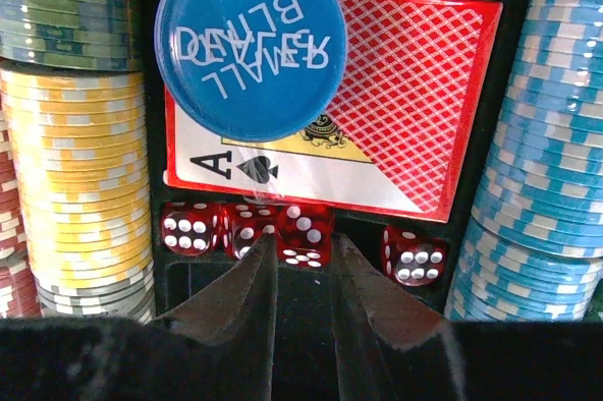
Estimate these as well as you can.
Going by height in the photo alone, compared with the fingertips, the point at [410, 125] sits higher.
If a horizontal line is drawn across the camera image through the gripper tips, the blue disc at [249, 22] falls above it.
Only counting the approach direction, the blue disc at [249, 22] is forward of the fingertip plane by 0.02 m.
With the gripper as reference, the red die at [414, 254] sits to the right.
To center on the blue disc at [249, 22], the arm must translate left.
